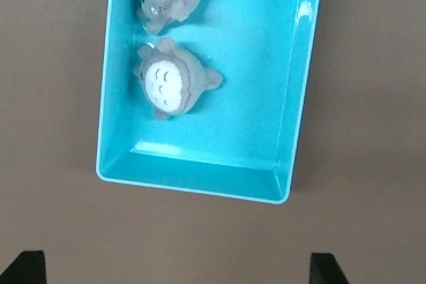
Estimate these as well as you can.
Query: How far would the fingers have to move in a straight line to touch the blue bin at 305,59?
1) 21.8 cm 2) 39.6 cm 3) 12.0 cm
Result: 2)
